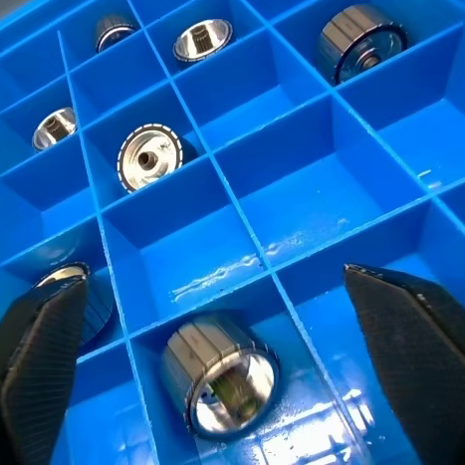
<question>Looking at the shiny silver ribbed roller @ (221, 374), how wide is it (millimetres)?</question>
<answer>37 mm</answer>
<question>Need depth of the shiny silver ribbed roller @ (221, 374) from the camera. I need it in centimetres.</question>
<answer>12.2 cm</answer>
